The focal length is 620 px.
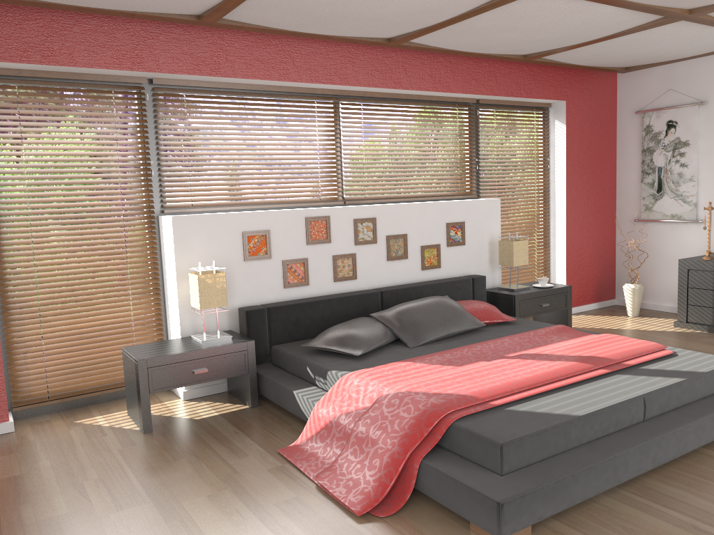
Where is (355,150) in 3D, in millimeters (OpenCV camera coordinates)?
(-14, -936, 4924)

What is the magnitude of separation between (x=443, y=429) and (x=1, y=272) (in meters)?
2.78

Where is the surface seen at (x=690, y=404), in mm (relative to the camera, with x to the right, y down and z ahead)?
(1651, 678, 3060)

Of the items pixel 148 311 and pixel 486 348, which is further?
pixel 148 311

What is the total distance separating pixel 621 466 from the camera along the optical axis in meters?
2.54

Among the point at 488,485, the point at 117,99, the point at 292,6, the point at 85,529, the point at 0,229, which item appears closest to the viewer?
the point at 488,485

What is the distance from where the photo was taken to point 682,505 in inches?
97.2

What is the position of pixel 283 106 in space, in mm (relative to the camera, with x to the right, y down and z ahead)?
(-542, -1184, 4556)

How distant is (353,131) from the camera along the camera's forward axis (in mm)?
4909

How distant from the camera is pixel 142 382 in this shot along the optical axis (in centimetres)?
345

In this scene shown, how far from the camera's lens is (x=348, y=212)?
15.2ft

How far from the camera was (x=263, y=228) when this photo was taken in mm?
4255

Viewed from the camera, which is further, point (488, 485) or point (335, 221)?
point (335, 221)

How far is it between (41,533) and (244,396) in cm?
157

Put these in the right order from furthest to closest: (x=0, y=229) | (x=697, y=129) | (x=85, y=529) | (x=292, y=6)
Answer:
(x=697, y=129) → (x=0, y=229) → (x=292, y=6) → (x=85, y=529)

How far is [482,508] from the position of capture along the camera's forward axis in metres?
2.24

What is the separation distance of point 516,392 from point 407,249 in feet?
7.14

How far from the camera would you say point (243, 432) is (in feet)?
11.3

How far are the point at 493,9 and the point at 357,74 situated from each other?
1247 millimetres

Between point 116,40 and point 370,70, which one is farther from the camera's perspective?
point 370,70

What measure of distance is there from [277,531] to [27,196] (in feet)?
8.41

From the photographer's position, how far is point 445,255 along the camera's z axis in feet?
16.9

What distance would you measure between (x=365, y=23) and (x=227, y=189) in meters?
1.48
